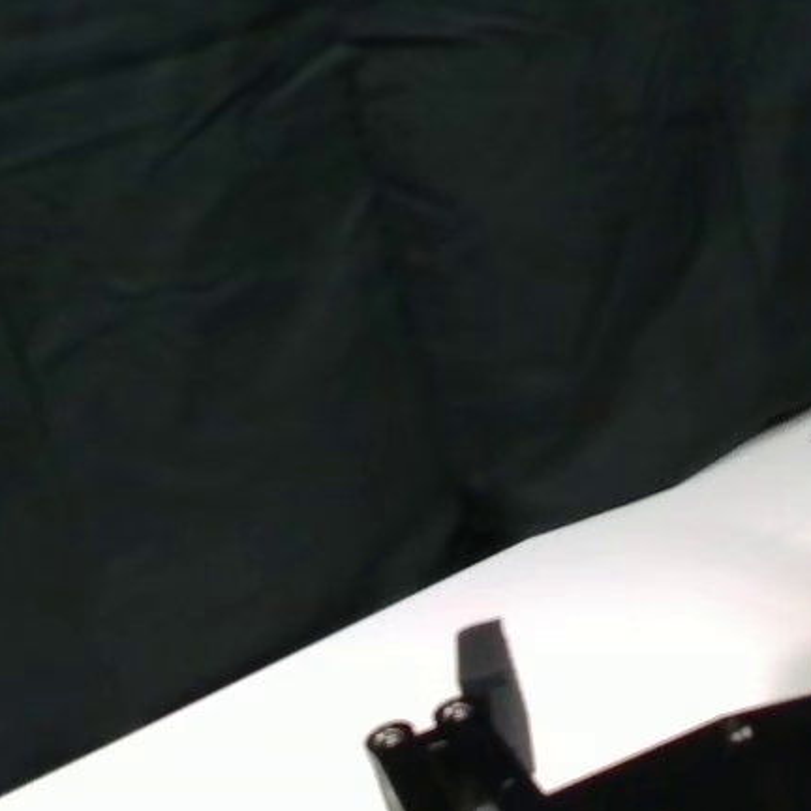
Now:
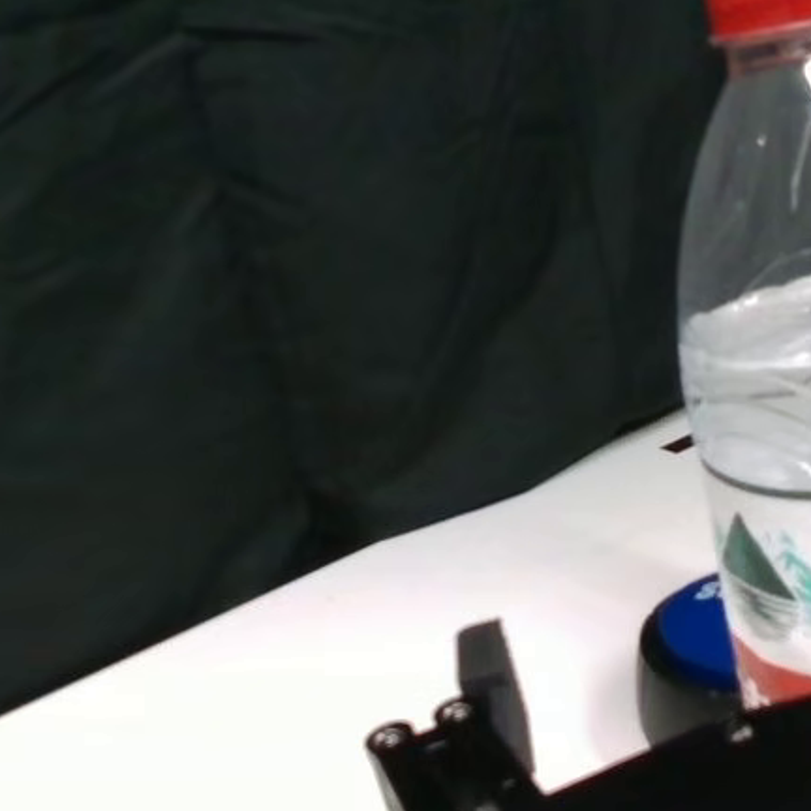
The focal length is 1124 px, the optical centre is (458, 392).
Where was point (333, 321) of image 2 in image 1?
[485, 320]
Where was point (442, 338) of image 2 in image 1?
[592, 335]
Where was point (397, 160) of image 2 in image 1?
[548, 159]
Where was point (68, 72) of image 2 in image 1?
[241, 85]
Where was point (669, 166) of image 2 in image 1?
out of view
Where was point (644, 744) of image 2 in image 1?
out of view
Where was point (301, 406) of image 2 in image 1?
[454, 404]
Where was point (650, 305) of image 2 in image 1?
[799, 296]
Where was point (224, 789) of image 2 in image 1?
hidden
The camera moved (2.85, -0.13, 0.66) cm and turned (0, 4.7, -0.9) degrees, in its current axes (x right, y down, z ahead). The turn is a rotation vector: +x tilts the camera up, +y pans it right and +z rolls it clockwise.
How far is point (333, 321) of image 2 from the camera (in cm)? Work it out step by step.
Match in image 1: (485, 320)
Lens distortion: small
Without the rotation = (485, 320) rotated by (0, -4.7, 0.9) degrees = (394, 320)
Shift in x = 394 - 333 = 61 px
Pixels from centre = 394 - 458 = -64 px
Depth = (focal length * move right - pixels from centre * move ahead) / shift = (1124 * 2.85 - (-64) * 0.66) / 61 = (3203.4 - (-42.24)) / 61 = 3245.64 / 61 = 53.2 cm
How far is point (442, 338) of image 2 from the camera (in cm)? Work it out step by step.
Match in image 1: (592, 335)
Lens distortion: small
Without the rotation = (592, 335) rotated by (0, -4.7, 0.9) degrees = (500, 337)
Shift in x = 500 - 442 = 58 px
Pixels from centre = 500 - 458 = 42 px
Depth = (focal length * move right - pixels from centre * move ahead) / shift = (1124 * 2.85 - 42 * 0.66) / 58 = (3203.4 - 27.72) / 58 = 3175.68 / 58 = 54.8 cm
